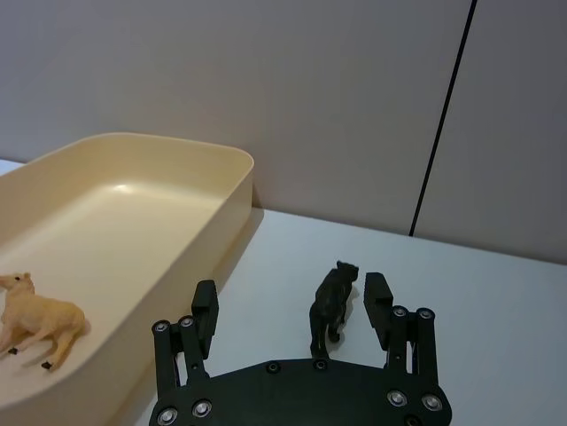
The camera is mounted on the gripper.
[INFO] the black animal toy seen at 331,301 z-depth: 27.4 cm
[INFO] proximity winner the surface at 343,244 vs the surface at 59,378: The surface at 59,378
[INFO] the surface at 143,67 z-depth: 42.0 cm
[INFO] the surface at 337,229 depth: 43.9 cm
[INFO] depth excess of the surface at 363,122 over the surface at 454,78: 5.1 cm
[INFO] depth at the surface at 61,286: 35.4 cm
